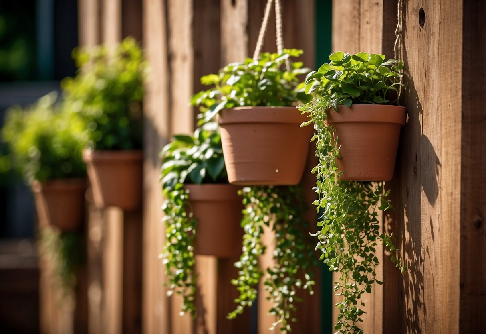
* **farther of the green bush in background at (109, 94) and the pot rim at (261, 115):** the green bush in background
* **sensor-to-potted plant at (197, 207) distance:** 1.60 m
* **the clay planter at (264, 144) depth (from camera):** 1.41 m
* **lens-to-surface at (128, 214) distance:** 2.34 m
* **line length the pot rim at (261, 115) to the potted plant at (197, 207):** 0.28 m
